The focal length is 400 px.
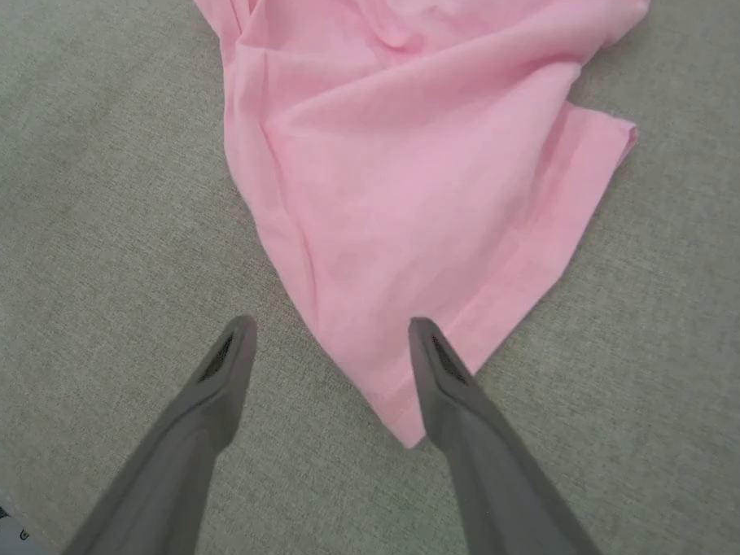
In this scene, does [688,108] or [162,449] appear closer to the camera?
[162,449]

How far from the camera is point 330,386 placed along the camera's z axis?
0.15m

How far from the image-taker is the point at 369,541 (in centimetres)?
12.8

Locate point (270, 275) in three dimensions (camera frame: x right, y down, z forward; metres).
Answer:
(-0.043, -0.001, 0.170)

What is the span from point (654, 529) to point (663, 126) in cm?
17.9

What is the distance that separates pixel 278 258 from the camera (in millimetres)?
170

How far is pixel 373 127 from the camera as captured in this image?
0.19 metres

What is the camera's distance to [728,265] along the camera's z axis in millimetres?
171

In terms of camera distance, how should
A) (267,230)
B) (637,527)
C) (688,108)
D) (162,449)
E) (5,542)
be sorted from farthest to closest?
(5,542) → (688,108) → (267,230) → (637,527) → (162,449)

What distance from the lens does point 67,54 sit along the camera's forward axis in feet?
0.80

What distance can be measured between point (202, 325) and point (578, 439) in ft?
0.48

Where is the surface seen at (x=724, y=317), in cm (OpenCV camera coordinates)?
(13.6, 1.6, 16.1)

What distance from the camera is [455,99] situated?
201mm

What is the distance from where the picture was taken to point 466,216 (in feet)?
0.56

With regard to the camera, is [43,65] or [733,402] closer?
[733,402]

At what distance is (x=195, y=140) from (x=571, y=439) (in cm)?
21.3

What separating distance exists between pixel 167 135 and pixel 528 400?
0.21m

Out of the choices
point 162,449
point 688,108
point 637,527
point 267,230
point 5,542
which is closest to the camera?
point 162,449

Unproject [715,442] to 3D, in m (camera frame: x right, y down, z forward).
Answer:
(0.119, 0.057, 0.141)

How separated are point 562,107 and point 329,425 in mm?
181

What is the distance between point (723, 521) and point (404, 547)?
0.344 feet

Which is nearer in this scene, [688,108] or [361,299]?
[361,299]

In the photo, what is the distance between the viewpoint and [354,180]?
183 mm
